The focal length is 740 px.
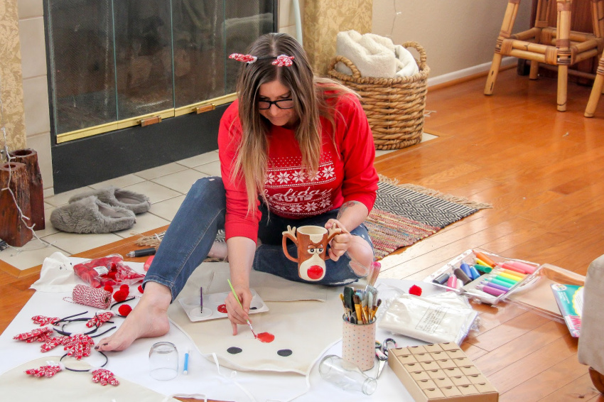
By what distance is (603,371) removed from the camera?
63.6 inches

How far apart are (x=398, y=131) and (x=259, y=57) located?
5.56 feet

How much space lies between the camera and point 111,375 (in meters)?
1.63

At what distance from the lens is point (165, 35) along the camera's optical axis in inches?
120

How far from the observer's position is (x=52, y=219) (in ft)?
8.22

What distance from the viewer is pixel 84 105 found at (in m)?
2.85

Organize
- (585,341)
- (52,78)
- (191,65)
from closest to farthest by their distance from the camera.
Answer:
(585,341) → (52,78) → (191,65)

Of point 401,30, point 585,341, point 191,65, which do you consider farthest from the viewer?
point 401,30

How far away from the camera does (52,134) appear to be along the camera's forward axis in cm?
275

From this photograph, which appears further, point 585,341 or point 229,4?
point 229,4

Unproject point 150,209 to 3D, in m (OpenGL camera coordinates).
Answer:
(-0.55, -0.03, -2.68)

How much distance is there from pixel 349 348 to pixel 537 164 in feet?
5.97

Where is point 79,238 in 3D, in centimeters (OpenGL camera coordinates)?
(-74, -12, -246)

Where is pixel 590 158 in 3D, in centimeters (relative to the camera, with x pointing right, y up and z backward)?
(126, 19, -324)

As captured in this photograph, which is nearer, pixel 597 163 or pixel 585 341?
pixel 585 341

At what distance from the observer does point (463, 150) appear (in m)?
3.35

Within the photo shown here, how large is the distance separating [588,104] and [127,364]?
297 centimetres

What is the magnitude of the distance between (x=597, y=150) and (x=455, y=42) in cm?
131

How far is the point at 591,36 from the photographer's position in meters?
4.07

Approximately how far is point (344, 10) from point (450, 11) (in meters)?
0.99

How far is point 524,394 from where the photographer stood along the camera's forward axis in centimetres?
165

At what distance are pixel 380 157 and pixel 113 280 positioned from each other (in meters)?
1.51
